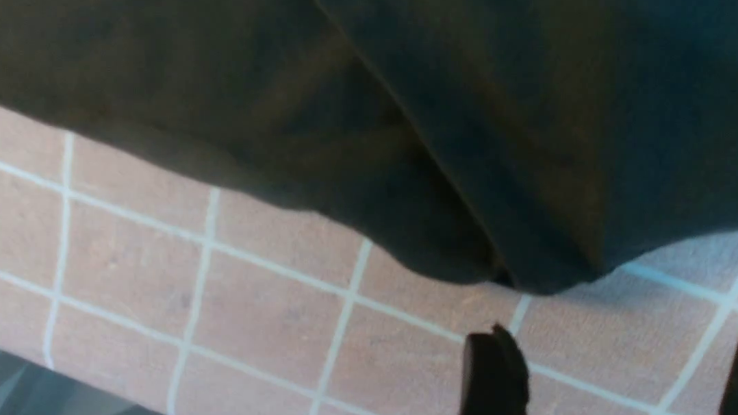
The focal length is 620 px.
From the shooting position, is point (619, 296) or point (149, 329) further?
point (149, 329)

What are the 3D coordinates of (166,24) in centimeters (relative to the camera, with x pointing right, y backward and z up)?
(-5.4, -17.0, 4.9)

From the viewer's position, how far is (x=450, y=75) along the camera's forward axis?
6.14 inches

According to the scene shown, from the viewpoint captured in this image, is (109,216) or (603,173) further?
(109,216)

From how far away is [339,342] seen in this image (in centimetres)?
19.6

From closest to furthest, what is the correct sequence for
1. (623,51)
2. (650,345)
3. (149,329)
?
(623,51) → (650,345) → (149,329)

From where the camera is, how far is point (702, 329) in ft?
0.55

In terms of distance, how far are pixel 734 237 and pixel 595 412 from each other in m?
0.06

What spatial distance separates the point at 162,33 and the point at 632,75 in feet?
0.40

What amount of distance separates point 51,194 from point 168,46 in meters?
0.07

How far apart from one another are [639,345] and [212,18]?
0.15m

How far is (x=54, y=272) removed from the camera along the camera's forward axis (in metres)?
0.21

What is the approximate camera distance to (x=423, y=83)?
158 millimetres

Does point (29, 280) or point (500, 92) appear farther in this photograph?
point (29, 280)

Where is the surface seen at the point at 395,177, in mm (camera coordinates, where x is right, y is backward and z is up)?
(7, -168, 8)

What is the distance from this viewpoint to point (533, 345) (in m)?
0.18

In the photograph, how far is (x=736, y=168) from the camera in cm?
14.5

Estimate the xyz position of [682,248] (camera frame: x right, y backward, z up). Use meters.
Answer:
(0.082, -0.162, -0.011)

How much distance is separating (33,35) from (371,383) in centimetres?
14.3

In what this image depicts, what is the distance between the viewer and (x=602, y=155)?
15.1cm

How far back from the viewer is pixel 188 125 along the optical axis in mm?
179

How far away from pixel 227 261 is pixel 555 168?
10.3cm

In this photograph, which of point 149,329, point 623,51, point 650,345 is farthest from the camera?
point 149,329
